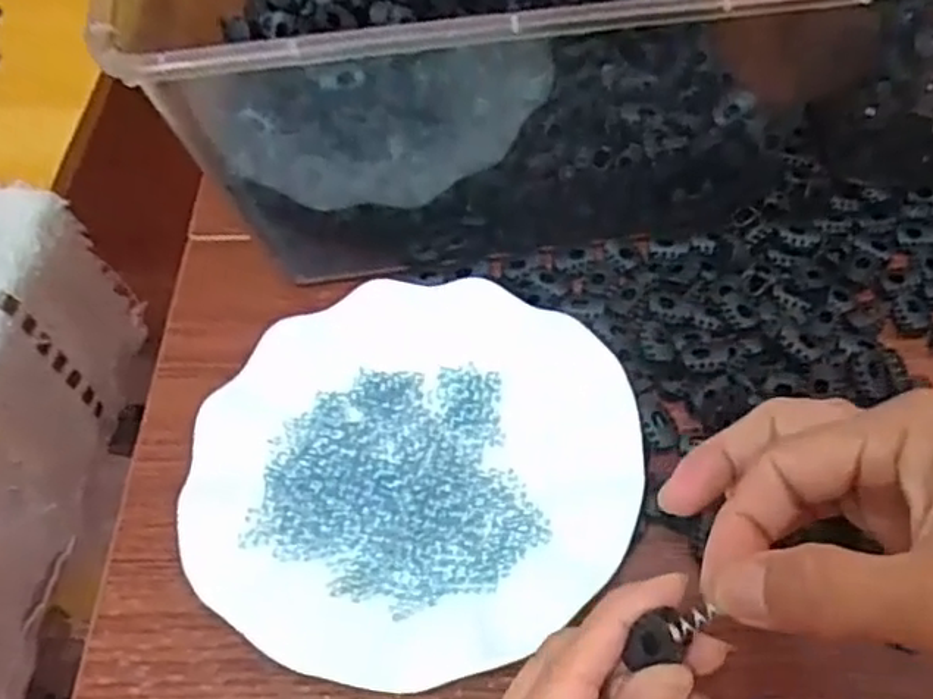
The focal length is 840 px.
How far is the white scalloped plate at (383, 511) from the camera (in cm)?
35.8
